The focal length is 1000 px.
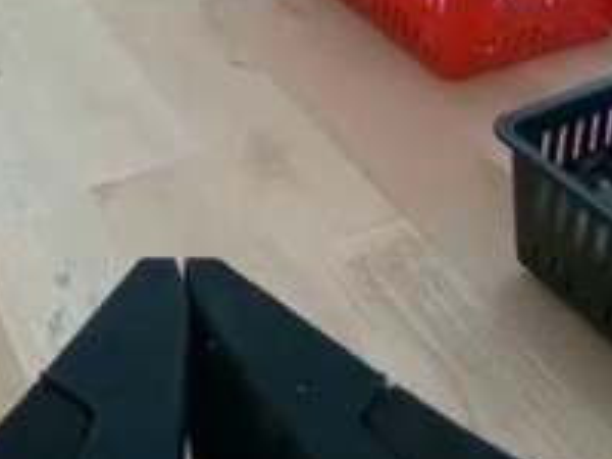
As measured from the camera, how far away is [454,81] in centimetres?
42.0

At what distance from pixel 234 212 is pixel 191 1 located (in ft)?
0.473

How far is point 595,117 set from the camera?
33.2cm

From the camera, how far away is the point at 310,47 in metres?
0.428

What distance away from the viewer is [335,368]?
8.1 cm

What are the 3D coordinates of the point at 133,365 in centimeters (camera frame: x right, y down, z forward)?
(-1.4, 1.1, 7.8)

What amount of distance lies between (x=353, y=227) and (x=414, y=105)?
7.9 centimetres

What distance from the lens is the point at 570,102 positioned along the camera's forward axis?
0.322 m

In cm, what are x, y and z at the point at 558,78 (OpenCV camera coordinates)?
(9.8, -6.2, 42.7)

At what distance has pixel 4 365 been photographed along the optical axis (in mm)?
286

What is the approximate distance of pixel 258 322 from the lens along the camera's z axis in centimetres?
8.9

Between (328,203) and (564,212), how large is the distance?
0.268 ft

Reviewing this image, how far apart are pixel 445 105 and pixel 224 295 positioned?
321mm

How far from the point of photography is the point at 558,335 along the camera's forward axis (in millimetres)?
323

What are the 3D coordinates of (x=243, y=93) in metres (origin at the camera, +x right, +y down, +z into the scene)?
(-0.026, -0.054, 0.399)

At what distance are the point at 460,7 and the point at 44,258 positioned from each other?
0.185 meters

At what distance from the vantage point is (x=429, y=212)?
358 mm
